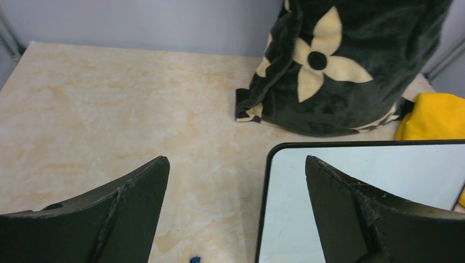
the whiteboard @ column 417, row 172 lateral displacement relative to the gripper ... Right: 236 mm
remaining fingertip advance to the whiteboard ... 75 mm
